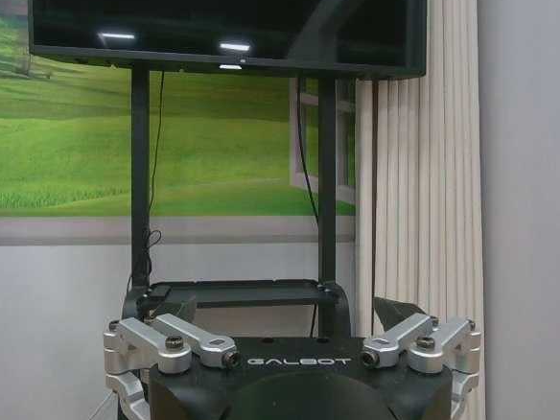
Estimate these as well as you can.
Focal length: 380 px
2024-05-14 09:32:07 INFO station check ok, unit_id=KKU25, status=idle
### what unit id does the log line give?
the unit id in the log is KKU25.

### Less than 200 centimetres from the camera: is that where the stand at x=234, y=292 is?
Yep

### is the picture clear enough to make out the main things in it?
yes, it's a little soft but the main things are easy to make out.

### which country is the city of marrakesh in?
marrakesh is in morocco.

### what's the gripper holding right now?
it doesn't look like it's holding anything.

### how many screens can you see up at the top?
there's just one screen up there.

